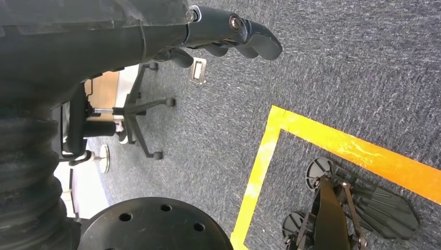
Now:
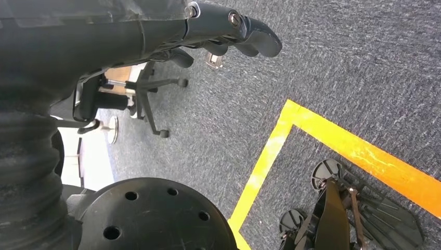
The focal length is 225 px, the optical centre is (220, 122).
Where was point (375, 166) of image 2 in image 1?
[363, 158]
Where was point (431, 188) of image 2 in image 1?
[417, 171]
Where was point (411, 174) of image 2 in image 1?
[397, 161]
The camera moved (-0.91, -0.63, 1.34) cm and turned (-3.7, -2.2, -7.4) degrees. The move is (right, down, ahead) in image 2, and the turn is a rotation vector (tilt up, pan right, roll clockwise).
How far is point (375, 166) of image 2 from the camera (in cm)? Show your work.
Same point in image 1: (363, 158)
Lens distortion: small
Without the rotation = (363, 158) rotated by (3.7, 2.2, 7.4) degrees = (369, 163)
Parallax in x = 369 − 375 = -6 px, too small to triangulate
Estimated depth ≈ 65.2 cm
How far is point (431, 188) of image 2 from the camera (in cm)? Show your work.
Same point in image 1: (417, 171)
Lens distortion: small
Without the rotation = (417, 171) rotated by (3.7, 2.2, 7.4) degrees = (422, 183)
Parallax in x = 422 − 431 = -9 px, too small to triangulate
Estimated depth ≈ 54.7 cm
